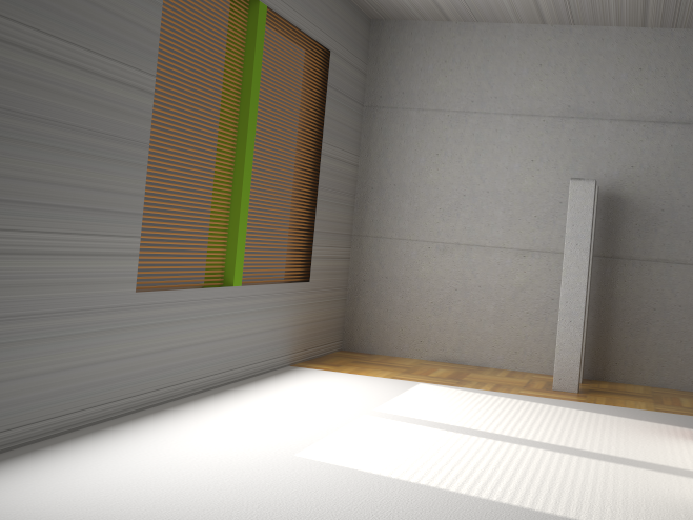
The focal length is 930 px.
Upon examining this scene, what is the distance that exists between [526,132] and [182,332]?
403 cm

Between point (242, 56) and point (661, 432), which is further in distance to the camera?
point (242, 56)

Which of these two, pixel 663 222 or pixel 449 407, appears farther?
pixel 663 222

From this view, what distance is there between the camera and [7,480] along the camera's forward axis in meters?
3.75

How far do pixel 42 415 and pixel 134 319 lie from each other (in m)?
0.84

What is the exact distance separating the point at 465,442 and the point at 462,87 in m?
4.28

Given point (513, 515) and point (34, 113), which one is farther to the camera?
point (34, 113)

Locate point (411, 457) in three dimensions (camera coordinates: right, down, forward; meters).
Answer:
(0.33, 0.98, 4.65)

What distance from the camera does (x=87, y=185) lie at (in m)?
4.56

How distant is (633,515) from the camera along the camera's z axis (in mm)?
3884

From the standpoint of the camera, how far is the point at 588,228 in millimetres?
7217

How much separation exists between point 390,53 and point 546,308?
2.79m

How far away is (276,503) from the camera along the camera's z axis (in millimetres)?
3693

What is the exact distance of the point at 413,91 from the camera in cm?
861

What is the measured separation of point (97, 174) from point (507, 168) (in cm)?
461

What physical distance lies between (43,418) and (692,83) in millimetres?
6036

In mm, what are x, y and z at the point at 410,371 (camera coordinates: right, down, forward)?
(538, 922, 7767)

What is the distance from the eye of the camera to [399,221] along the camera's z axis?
865 centimetres

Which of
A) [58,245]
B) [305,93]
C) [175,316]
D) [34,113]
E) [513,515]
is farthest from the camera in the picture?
[305,93]

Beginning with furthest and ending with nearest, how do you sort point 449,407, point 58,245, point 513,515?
point 449,407 → point 58,245 → point 513,515

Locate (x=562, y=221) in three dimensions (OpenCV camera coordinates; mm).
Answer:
(1930, -343, 8207)

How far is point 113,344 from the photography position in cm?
493

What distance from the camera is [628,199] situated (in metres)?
8.04
